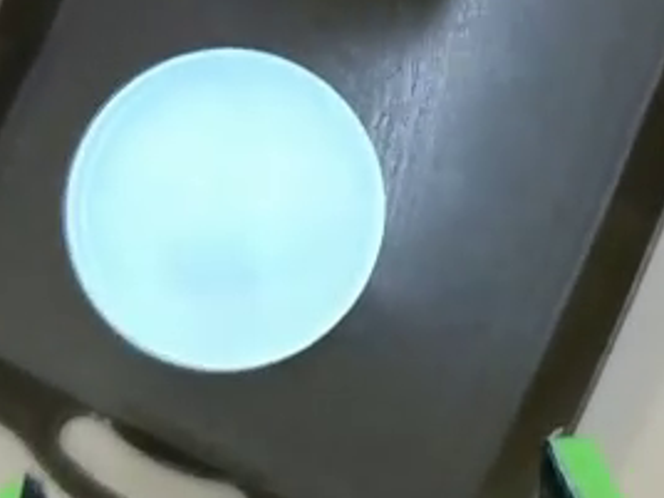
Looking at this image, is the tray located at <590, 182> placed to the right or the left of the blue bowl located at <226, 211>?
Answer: Right.
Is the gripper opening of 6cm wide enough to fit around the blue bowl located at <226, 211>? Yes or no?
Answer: No.
